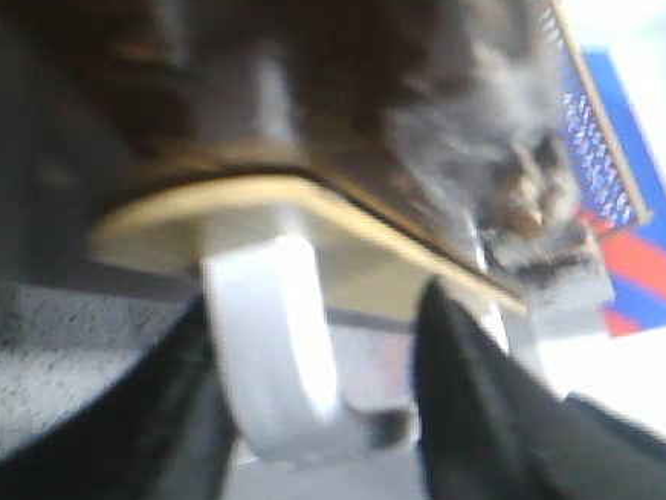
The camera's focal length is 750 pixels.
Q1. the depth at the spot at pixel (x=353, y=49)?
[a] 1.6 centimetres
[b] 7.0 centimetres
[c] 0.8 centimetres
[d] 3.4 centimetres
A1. [b]

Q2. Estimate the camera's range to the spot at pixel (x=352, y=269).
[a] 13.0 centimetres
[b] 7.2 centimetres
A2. [a]

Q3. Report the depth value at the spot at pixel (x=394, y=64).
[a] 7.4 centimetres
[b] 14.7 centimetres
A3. [a]

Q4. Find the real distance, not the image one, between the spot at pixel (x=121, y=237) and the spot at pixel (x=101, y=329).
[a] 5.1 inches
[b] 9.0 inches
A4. [b]

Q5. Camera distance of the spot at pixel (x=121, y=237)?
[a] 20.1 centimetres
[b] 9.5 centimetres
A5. [b]

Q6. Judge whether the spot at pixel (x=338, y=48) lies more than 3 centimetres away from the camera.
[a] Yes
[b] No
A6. [a]

